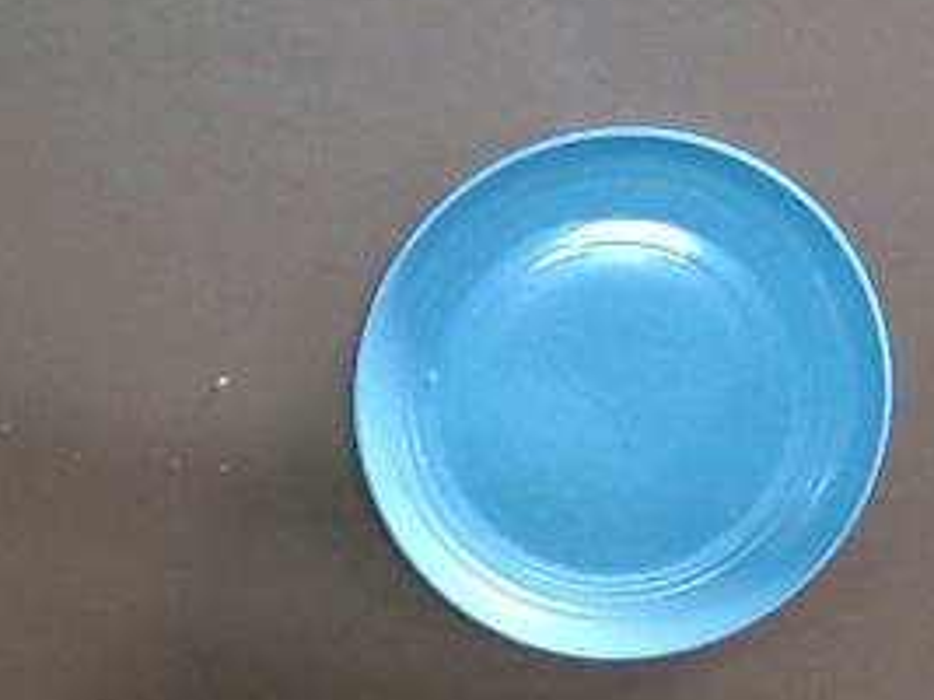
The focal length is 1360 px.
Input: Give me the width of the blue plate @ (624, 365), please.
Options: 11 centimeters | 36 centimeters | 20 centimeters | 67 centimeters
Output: 20 centimeters
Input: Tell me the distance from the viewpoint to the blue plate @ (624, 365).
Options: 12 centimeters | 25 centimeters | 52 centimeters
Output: 52 centimeters
